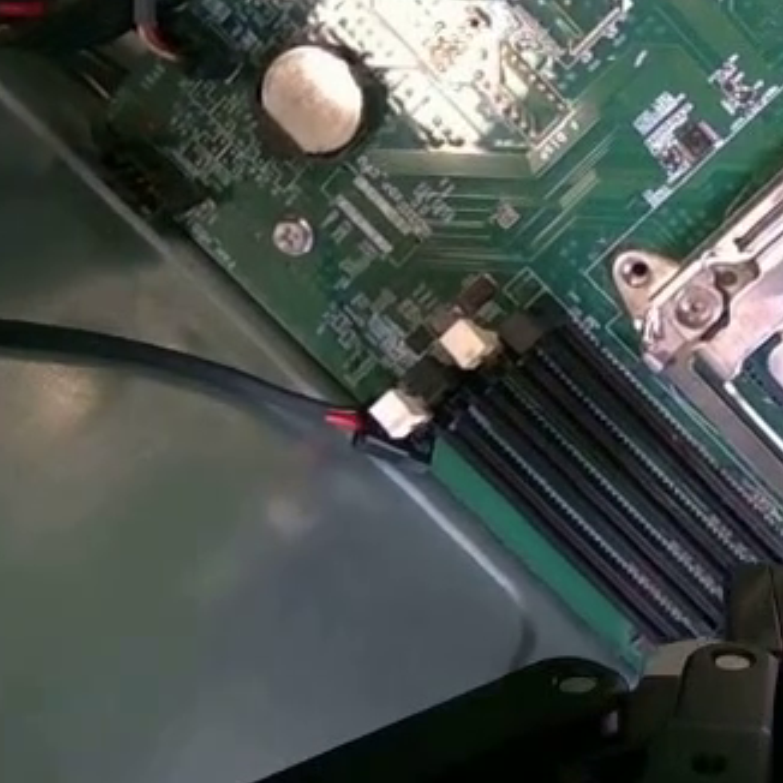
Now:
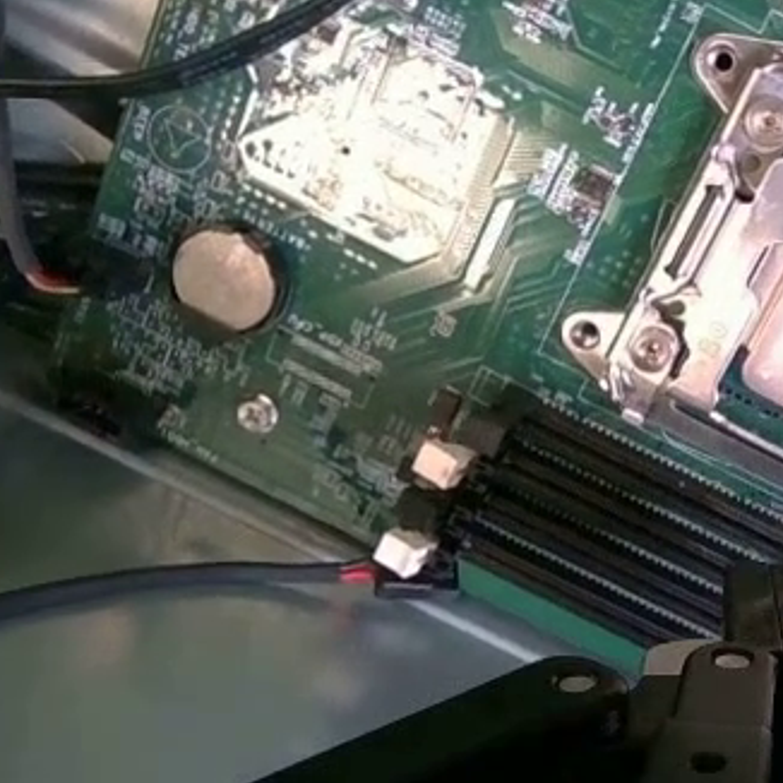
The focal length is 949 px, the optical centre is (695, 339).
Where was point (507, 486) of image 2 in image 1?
[509, 386]
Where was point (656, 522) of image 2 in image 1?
[636, 464]
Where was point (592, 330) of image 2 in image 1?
[643, 271]
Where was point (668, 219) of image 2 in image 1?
[750, 196]
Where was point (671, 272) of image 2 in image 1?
[739, 245]
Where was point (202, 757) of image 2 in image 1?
[122, 544]
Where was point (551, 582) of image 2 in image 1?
[518, 487]
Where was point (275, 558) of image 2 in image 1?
[264, 376]
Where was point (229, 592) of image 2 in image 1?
[215, 395]
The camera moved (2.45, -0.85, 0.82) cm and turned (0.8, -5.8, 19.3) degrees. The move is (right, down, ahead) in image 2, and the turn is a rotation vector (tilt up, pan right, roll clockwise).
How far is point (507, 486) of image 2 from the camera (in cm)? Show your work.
Match in image 1: (509, 386)
Lens distortion: small
Corrected for the turn = (509, 386) rotated by (-0.8, 5.8, -19.3) degrees = (633, 441)
Parallax in x = 633 - 507 = 126 px
Pixels from centre = 633 - 695 = -62 px
Depth = (focal length · move right - pixels from centre · move ahead) / parallax = (949 · 2.45 - (-62) · 0.82) / 126 = (2325.05 - (-50.84)) / 126 = 2375.89 / 126 = 18.9 cm
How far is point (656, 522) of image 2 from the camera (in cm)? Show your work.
Match in image 1: (636, 464)
Lens distortion: small
Corrected for the turn = (636, 464) rotated by (-0.8, 5.8, -19.3) degrees = (777, 474)
Parallax in x = 777 - 656 = 121 px
Pixels from centre = 777 - 695 = 82 px
Depth = (focal length · move right - pixels from centre · move ahead) / parallax = (949 · 2.45 - 82 · 0.82) / 121 = (2325.05 - 67.24) / 121 = 2257.81 / 121 = 18.7 cm
